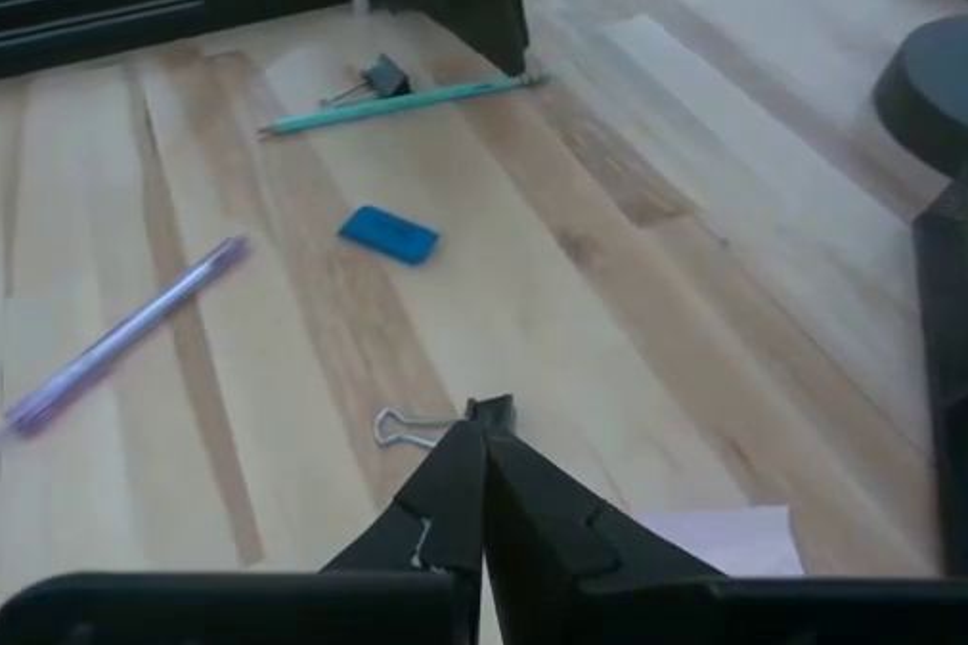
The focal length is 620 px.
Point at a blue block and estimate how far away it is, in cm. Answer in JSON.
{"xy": [395, 238], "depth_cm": 31.2}
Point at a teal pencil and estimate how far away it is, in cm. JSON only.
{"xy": [370, 108], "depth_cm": 37.8}
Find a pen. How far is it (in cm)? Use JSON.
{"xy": [46, 400], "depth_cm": 26.1}
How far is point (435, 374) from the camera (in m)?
0.27
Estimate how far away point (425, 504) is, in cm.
7.4
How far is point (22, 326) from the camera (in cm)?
28.9
